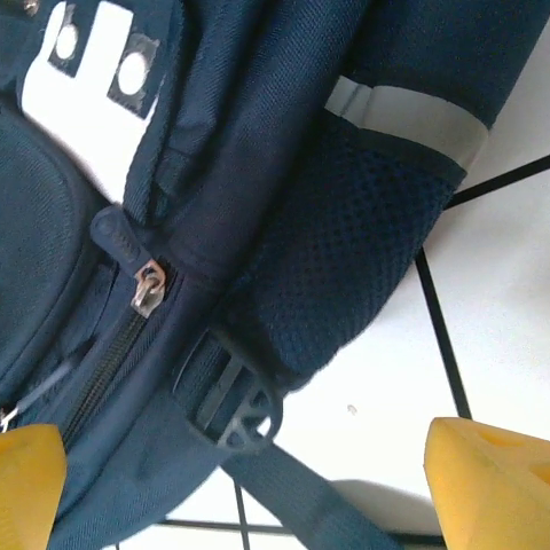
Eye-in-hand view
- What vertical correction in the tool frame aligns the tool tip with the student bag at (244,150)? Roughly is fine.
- Offset is 5cm up.
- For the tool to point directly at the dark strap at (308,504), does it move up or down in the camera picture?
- Down, toward the dark strap at (308,504).
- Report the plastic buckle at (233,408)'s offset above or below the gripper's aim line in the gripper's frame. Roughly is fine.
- Move 2cm down.
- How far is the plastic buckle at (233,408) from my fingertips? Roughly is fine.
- It measures 4cm.
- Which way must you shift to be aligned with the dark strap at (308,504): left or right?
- Right, that's it.
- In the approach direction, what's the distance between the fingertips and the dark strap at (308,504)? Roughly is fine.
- 4cm in the pointing direction.
